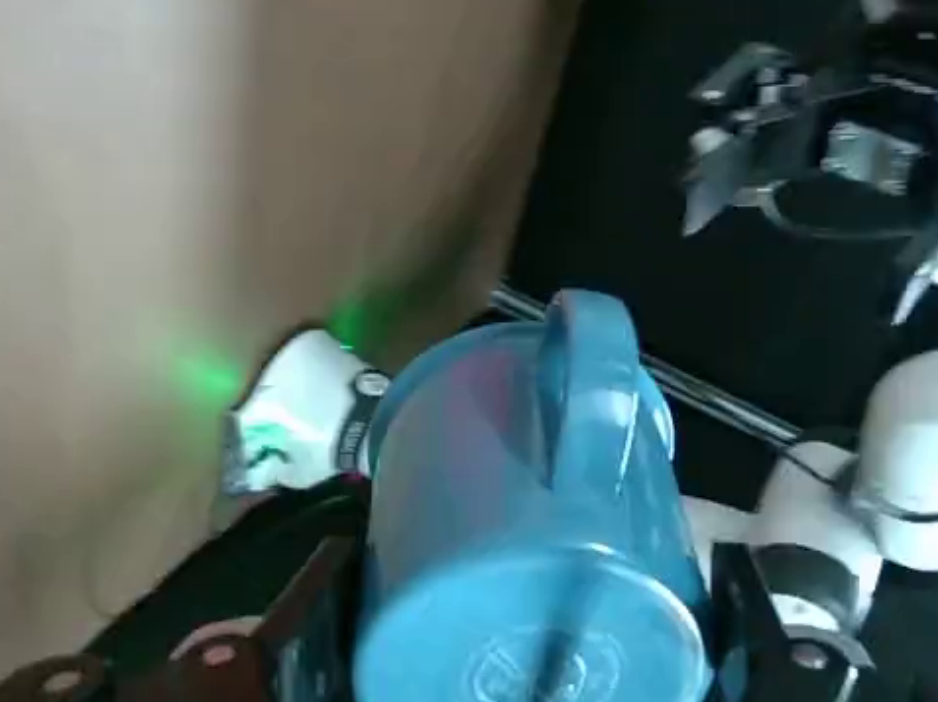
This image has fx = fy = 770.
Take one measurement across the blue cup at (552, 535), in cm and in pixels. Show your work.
Real size ≈ 5.8 cm
Endpoints: (367, 545), (687, 528)
Apparent size = √((687 − 367)² + (545 − 528)²) = 320 px
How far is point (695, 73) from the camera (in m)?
1.253
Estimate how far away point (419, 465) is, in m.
0.144
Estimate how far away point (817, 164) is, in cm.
37.9
